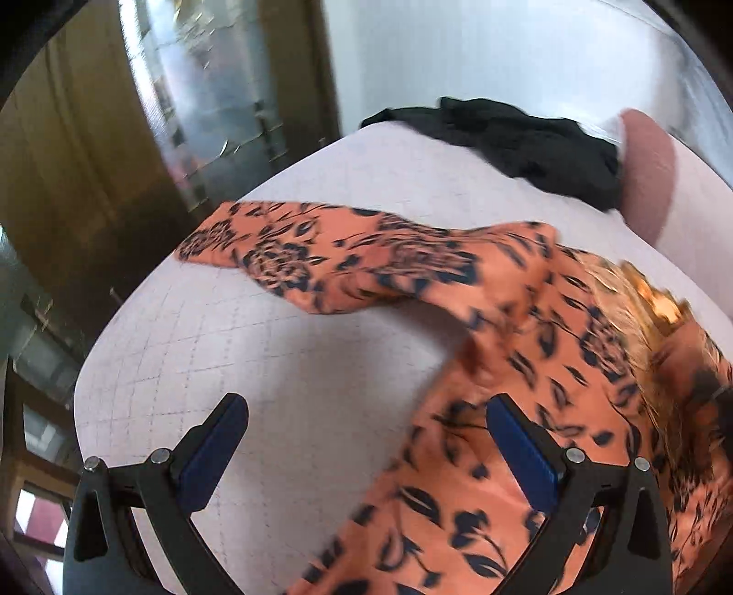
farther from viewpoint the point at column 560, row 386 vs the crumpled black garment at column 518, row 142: the crumpled black garment at column 518, row 142
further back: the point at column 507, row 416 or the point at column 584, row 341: the point at column 584, row 341
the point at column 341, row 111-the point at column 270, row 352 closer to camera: the point at column 270, row 352
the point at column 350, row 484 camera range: 144 millimeters
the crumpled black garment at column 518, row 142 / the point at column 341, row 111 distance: 647 millimeters
